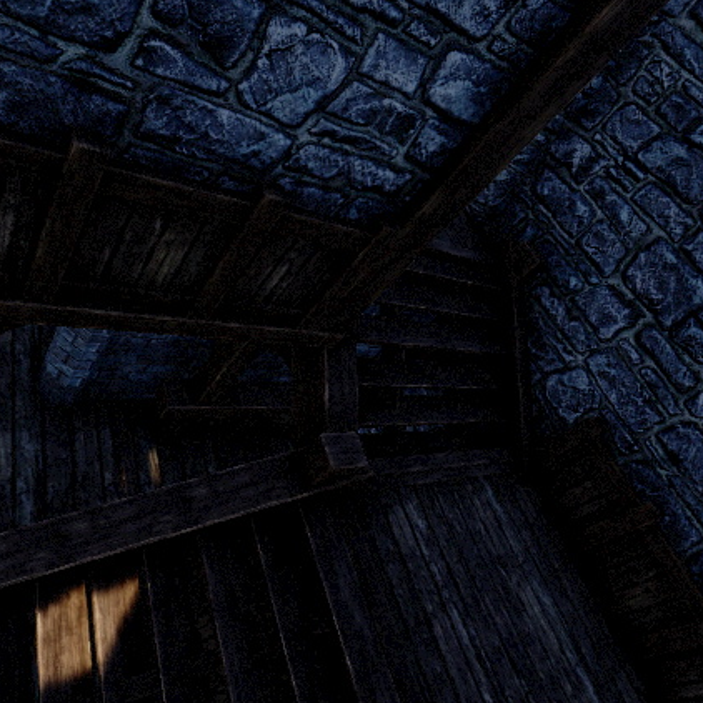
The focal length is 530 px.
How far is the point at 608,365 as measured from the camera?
6239 millimetres

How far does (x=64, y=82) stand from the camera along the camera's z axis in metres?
2.03

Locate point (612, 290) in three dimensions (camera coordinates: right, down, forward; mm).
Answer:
(2816, -703, 6232)

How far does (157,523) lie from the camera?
3.93 meters

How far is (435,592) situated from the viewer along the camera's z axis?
480 centimetres

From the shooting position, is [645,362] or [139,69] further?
[645,362]

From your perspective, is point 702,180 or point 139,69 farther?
point 702,180

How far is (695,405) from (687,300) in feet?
3.37

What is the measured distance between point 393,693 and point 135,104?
4055mm

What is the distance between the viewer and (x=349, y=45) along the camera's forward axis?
7.92 feet

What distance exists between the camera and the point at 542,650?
5.18m

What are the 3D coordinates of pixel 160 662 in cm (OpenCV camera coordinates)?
(-132, 210, 366)

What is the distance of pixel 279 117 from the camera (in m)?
2.59

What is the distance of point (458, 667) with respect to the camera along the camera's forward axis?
4505mm

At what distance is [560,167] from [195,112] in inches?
217

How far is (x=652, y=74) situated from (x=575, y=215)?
1.62 metres

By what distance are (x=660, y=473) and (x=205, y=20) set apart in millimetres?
5855

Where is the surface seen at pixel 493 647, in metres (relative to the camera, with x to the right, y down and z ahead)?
(1.15, 2.45, 4.85)

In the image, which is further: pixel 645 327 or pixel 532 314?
pixel 532 314

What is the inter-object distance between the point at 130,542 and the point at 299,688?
1519 millimetres

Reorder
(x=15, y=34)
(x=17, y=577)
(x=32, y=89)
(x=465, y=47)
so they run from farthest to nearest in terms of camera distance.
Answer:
(x=17, y=577) → (x=465, y=47) → (x=32, y=89) → (x=15, y=34)

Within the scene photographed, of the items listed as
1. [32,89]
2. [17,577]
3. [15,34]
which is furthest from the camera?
[17,577]

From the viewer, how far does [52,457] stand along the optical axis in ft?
20.3
